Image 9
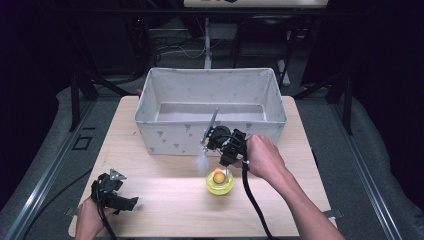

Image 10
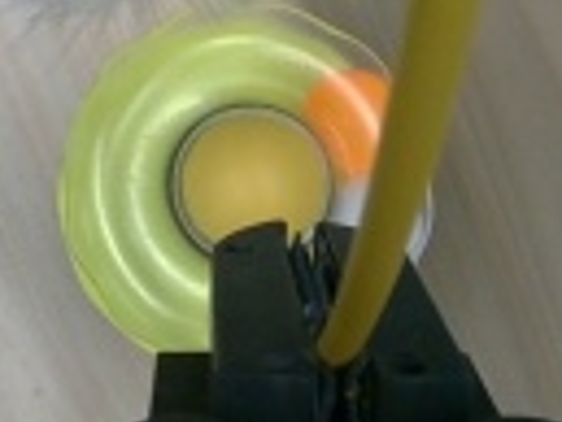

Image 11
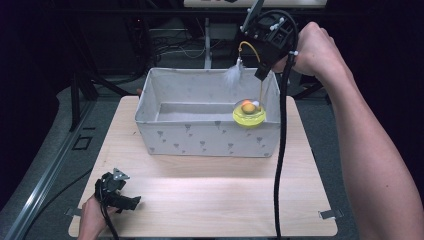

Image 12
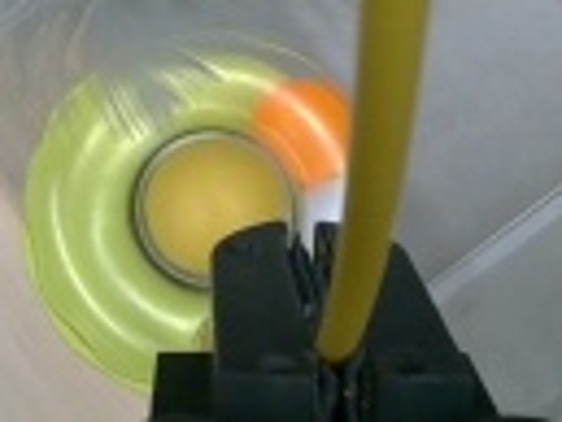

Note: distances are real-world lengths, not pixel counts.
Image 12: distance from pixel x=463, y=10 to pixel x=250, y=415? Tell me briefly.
Estimated: 45.4 cm.

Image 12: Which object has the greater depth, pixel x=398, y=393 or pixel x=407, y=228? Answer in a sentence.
Pixel x=407, y=228 is farther.

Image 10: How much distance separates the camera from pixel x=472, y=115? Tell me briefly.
Roughly 29.3 cm from the viewpoint.

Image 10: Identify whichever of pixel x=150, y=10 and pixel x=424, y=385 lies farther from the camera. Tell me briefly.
Looks like pixel x=150, y=10.

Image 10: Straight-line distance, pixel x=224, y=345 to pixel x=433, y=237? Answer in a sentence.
The distance is about 21.1 cm.

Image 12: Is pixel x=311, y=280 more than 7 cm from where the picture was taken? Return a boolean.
True

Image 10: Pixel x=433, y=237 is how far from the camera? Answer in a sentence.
I'd say 29.4 cm.

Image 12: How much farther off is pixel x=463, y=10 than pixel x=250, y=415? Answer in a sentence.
I'd say 42.6 cm.

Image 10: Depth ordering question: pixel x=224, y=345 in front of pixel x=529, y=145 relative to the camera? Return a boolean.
True

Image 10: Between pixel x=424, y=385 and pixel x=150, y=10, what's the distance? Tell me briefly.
approx 21.9 cm

